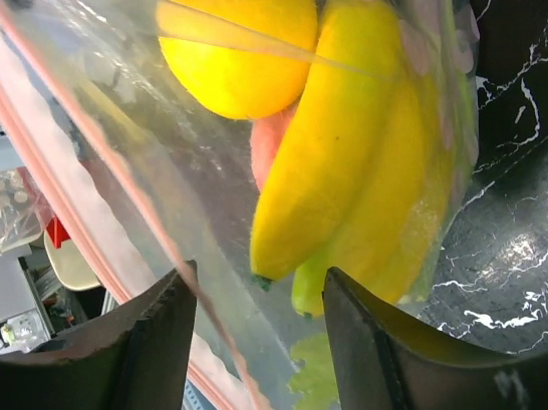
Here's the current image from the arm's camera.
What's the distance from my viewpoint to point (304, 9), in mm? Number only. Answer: 166
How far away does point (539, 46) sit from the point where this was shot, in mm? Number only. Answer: 244
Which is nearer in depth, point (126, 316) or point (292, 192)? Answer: point (126, 316)
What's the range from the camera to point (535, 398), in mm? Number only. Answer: 38
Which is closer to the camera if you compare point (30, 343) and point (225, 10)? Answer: point (225, 10)
